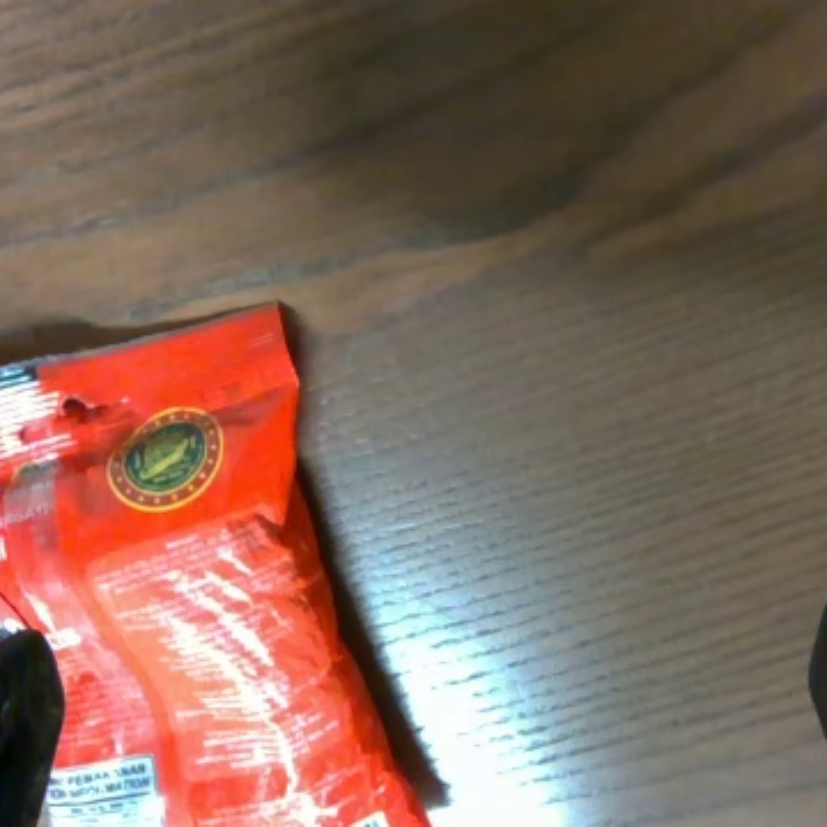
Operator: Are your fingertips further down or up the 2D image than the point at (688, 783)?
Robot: In the 2D image, the fingertips appear further up.
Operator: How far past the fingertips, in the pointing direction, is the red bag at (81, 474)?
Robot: 8.6cm more.
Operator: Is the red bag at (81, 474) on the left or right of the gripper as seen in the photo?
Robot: I'm going with left.
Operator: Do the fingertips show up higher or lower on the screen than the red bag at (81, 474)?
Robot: The fingertips are lower in the image.
